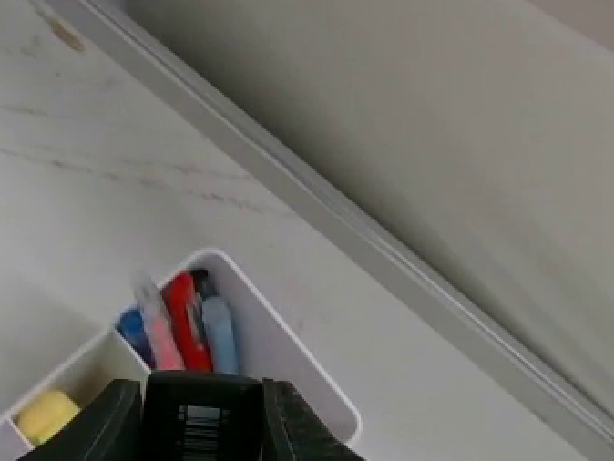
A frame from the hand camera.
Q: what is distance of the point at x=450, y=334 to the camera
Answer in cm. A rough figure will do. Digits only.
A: 49
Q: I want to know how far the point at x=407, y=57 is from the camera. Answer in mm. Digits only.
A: 422
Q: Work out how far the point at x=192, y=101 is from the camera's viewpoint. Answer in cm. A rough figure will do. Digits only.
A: 49
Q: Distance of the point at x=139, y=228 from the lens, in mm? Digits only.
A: 427
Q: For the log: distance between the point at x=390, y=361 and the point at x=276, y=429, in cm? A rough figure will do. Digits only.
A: 35
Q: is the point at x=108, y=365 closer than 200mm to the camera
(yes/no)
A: No.
